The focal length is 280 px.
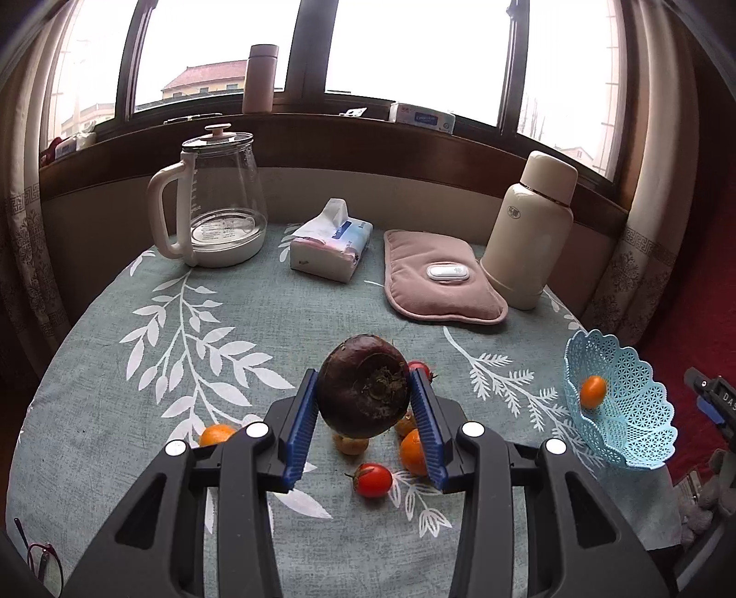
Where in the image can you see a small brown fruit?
(350, 444)

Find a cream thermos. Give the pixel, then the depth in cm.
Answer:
[528, 234], 35.6 cm

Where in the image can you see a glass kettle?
(215,215)

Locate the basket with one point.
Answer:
(644,414)

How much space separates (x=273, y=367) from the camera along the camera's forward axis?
258mm

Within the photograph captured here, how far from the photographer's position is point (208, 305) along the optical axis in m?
0.306

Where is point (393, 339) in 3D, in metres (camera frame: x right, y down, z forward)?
(0.031, 0.040, 0.311)

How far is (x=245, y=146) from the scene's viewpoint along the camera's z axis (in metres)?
0.326

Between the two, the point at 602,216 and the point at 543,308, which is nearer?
the point at 543,308

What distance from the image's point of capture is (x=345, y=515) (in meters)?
0.160

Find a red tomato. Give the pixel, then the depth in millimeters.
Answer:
(372,480), 167 millimeters

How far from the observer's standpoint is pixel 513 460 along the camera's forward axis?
0.063 m

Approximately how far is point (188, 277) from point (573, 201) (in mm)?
907

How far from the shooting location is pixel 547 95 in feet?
1.720

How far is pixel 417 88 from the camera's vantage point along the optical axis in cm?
55.5

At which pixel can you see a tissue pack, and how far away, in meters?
(331,242), 0.378 meters

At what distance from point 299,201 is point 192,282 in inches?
11.78

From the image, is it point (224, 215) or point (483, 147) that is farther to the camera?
point (483, 147)

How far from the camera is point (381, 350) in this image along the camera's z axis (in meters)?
0.111

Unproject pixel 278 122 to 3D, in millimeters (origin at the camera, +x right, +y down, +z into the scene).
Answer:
(-171, -356, 455)

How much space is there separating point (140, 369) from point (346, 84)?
0.709m

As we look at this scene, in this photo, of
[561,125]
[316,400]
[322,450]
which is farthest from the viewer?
[561,125]

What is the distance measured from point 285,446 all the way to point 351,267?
320mm
